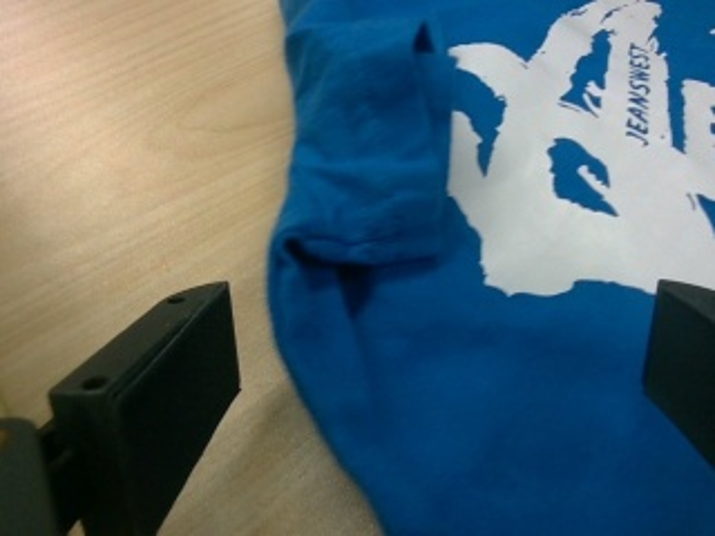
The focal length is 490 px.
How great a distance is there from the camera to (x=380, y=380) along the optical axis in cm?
9.8

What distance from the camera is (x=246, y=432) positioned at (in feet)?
0.365

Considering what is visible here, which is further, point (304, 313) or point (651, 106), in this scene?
point (651, 106)

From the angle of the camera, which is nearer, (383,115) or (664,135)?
(383,115)

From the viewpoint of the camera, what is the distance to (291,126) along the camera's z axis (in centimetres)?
16.6

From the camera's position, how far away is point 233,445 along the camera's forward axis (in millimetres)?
110

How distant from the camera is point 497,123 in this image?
0.139m

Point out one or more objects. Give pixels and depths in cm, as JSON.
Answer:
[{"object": "T-shirt", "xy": [553, 425], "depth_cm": 9.1}, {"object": "folded sleeve", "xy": [376, 168], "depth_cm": 10.6}]

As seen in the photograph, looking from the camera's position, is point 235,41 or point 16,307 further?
point 235,41

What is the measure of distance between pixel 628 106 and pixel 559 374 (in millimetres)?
106

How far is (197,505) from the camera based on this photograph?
10.4 cm

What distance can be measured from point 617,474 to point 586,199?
66 mm

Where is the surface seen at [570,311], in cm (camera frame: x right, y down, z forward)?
(4.6, 0.9, 10.0)

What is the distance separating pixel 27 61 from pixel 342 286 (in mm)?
173

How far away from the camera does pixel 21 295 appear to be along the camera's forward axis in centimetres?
13.7

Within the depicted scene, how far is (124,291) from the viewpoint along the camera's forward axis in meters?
0.135

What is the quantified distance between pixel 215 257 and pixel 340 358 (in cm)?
5.8

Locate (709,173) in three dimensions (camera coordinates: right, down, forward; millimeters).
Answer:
(105, -28, 134)
